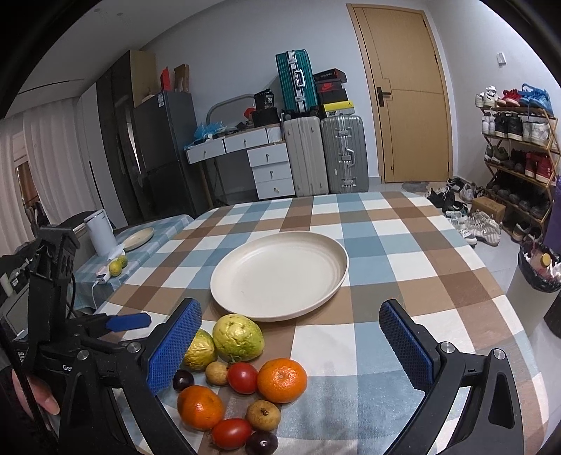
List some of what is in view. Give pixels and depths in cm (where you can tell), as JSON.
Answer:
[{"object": "bin", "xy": [533, 280]}, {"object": "shoe rack", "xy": [515, 147]}, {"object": "wrinkled yellow fruit", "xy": [200, 350], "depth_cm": 17.5}, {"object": "side table", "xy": [140, 252], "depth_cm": 74.1}, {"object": "white kettle", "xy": [100, 233]}, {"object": "cream plate", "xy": [279, 277], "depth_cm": 31.6}]

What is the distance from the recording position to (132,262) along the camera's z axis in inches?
26.52

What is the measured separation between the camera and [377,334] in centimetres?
20.0

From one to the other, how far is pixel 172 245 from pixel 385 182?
228.4cm

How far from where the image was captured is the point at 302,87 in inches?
56.85

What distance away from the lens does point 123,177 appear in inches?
82.51

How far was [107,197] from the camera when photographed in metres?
2.27

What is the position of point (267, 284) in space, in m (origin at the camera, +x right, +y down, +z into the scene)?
(-0.033, 0.061, 0.307)

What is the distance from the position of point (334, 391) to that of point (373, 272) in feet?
0.60

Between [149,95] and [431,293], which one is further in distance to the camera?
[149,95]

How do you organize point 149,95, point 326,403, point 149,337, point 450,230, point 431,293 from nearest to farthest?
point 149,337 → point 326,403 → point 431,293 → point 450,230 → point 149,95

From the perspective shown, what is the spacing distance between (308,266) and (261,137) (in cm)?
168.5

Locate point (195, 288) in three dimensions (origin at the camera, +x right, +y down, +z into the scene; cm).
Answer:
(-15.9, 7.7, 32.8)

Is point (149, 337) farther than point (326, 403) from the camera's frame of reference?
No

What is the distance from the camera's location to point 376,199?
0.53m

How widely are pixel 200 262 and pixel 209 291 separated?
10.7 cm

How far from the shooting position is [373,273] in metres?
0.29

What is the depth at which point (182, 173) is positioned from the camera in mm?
1894
